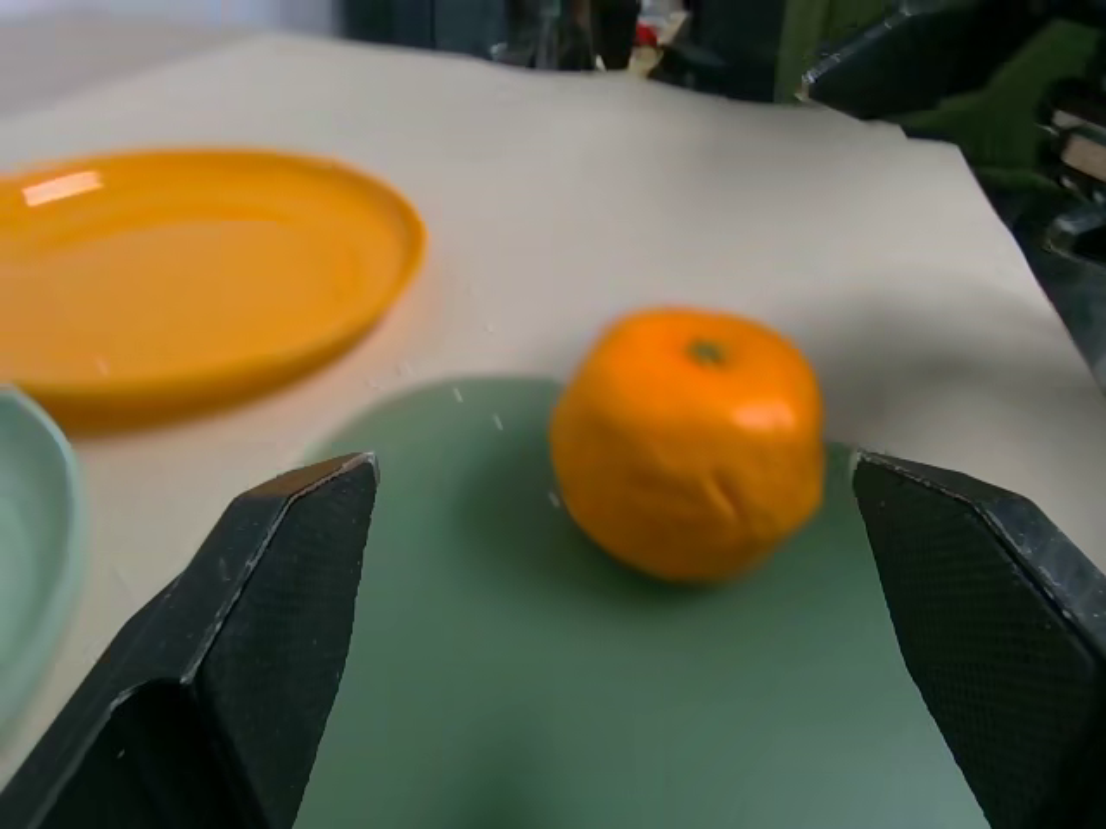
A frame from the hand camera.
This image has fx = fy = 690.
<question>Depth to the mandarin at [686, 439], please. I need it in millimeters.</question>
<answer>Depth: 150mm.</answer>
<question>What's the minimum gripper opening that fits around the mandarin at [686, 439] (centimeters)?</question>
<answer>6.5cm</answer>
